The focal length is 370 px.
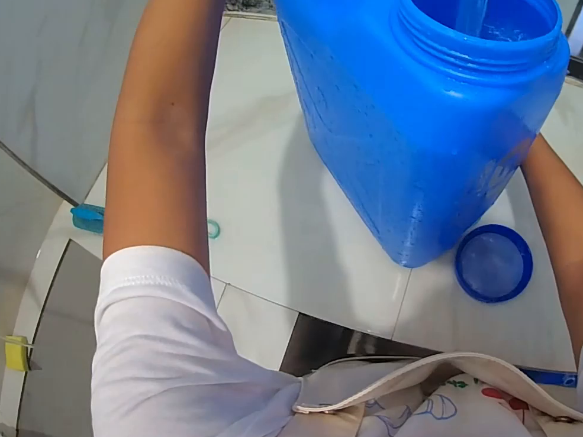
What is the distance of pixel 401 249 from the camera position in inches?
19.01

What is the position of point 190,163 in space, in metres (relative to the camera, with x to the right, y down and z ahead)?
(-0.068, -0.034, 0.236)

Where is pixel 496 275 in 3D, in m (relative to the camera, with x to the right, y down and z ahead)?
(0.300, 0.095, 0.481)

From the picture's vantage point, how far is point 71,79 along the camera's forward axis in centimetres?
59.0

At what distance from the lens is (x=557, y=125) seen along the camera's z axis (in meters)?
0.551

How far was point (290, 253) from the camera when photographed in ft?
1.926

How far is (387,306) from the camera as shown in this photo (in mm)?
522

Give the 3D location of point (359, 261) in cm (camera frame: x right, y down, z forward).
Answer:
(10.5, 6.8, 56.5)

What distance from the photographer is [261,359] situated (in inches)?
21.06

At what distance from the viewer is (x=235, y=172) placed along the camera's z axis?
0.660 m

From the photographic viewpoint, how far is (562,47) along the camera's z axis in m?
0.178

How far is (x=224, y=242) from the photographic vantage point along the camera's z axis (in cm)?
61.8
